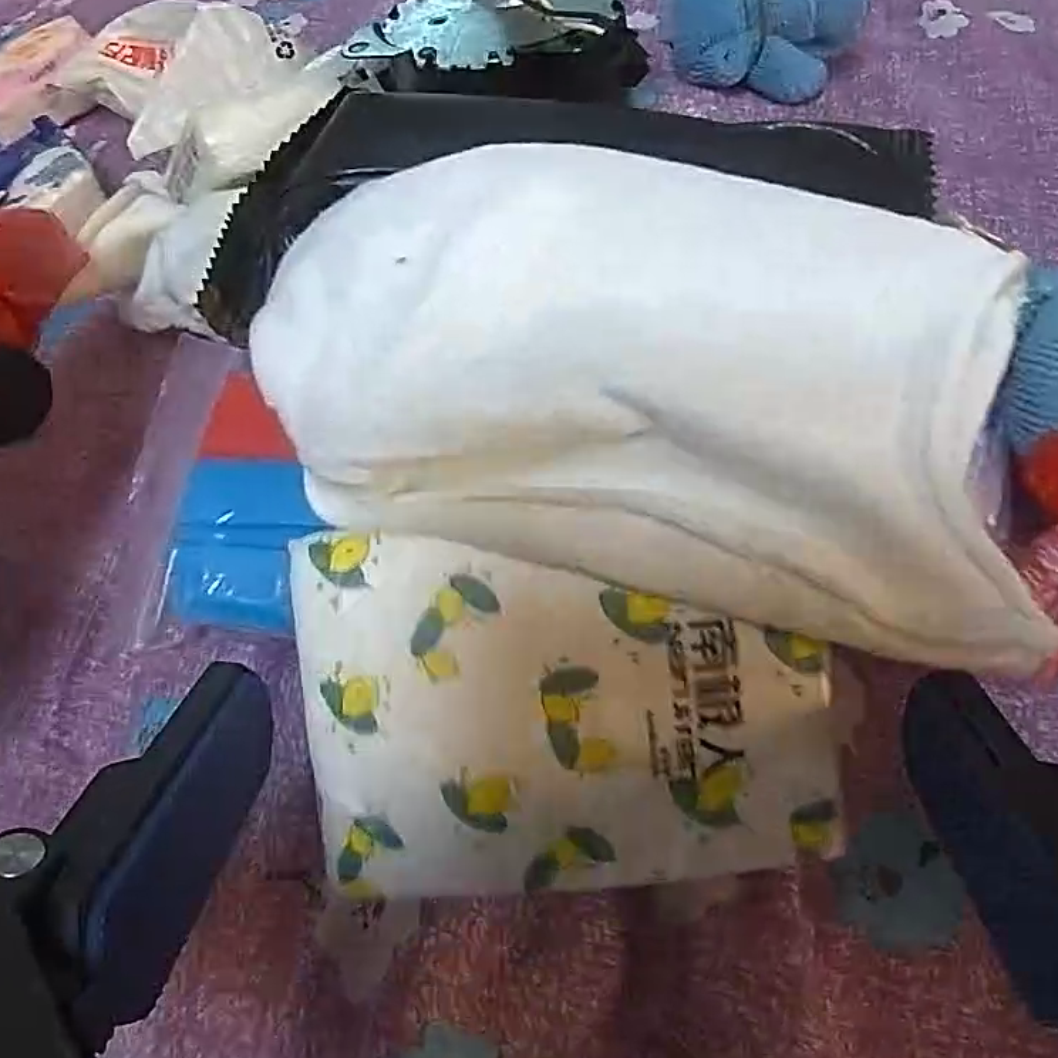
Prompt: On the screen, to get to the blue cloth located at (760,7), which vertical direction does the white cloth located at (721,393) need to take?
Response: up

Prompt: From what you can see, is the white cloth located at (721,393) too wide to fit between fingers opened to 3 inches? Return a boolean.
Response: false

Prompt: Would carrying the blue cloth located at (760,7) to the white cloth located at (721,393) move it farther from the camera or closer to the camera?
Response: closer

